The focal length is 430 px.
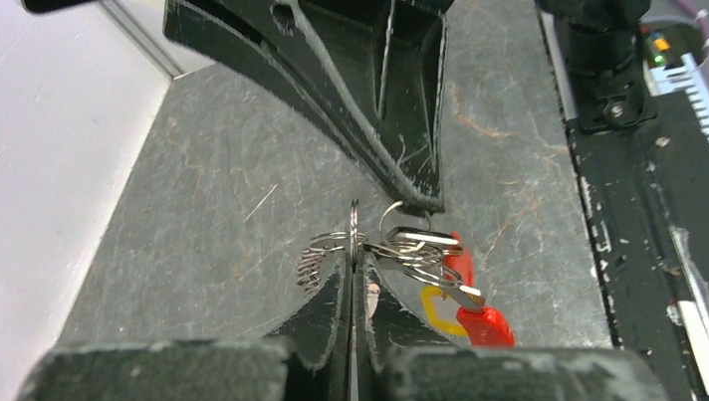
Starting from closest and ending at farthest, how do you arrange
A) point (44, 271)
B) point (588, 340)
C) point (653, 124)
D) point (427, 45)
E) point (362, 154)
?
point (362, 154)
point (427, 45)
point (588, 340)
point (653, 124)
point (44, 271)

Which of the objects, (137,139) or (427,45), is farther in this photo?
(137,139)

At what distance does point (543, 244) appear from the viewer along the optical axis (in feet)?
1.328

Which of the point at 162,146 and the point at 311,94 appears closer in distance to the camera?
the point at 311,94

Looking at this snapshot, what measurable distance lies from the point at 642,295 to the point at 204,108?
0.722 meters

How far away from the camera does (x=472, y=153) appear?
495 millimetres

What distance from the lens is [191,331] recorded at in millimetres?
523

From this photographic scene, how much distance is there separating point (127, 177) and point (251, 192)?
0.306 metres

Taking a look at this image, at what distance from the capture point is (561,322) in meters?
0.362

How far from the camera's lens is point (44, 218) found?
662 mm

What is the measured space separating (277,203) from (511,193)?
300 millimetres

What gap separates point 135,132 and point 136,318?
412mm

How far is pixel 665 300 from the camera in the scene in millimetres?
339

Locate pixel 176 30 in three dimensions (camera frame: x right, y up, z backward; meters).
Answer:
(-0.067, 0.064, -0.163)

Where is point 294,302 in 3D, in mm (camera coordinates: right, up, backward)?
(-68, -116, -484)

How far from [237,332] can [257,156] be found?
0.271 meters

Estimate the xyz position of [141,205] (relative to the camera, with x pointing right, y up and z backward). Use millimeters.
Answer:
(-350, -8, -710)

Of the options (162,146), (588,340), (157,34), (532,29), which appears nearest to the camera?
(588,340)

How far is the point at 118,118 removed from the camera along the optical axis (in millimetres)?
810

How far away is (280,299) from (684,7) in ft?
1.845

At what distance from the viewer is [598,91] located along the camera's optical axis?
0.450 meters

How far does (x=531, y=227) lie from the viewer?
41.9cm

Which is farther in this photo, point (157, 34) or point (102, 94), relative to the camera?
point (157, 34)
